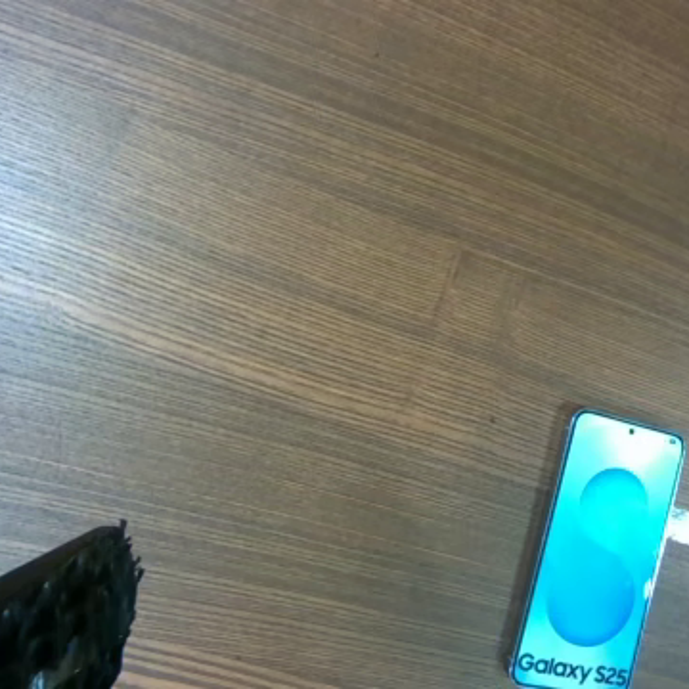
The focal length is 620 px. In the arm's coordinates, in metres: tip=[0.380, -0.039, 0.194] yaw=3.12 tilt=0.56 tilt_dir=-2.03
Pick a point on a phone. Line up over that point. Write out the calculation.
Phone: pixel (598, 577)
Where the gripper would land: (319, 435)
Offset right in the image ≈ 0.146 m
Offset up in the image ≈ -0.075 m
Image right, in the arm's axes = (cos(yaw), sin(yaw)) = (cos(3.12), sin(3.12)) = (-1.000, 0.022)
Image up, in the arm's axes = (-sin(yaw), cos(yaw)) = (-0.022, -1.000)
Move = offset right × image right + offset up × image up = 0.146 × (-1.000, 0.022) + (-0.075) × (-0.022, -1.000) = (-0.144, 0.078) m
Goal = tip + move = (0.380, -0.039) + (-0.144, 0.078) = (0.236, 0.039) m
Distance to move = √((-0.144)² + 0.078²) = 0.164 m
Lined up already (within 0.02 m)? 0.164 ≥ 0.02, so no
